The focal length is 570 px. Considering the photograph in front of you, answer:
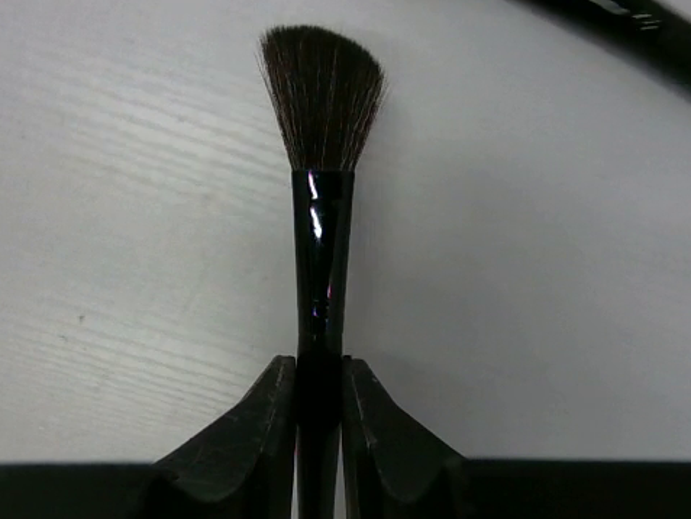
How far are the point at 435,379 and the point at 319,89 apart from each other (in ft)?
0.297

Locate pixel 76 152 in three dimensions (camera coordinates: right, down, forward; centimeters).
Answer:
(-7.8, -3.1, 16.2)

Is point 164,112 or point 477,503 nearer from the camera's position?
point 477,503

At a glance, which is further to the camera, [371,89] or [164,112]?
[164,112]

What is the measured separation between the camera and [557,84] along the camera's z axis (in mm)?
166

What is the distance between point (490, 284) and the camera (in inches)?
6.67

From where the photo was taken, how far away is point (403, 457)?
3.19 inches

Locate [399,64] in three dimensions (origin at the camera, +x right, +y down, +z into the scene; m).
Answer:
(0.015, -0.054, 0.164)

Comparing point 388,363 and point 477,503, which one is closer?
point 477,503

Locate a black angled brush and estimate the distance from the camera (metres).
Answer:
(320,206), 0.132 metres

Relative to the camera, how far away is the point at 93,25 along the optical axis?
0.159m

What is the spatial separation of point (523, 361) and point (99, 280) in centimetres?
12.9

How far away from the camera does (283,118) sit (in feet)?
0.452

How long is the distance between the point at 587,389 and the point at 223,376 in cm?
11.0

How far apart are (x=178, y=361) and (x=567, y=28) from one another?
0.147 metres

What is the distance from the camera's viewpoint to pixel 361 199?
166mm

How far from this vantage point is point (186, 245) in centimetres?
16.5

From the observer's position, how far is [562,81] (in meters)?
0.166
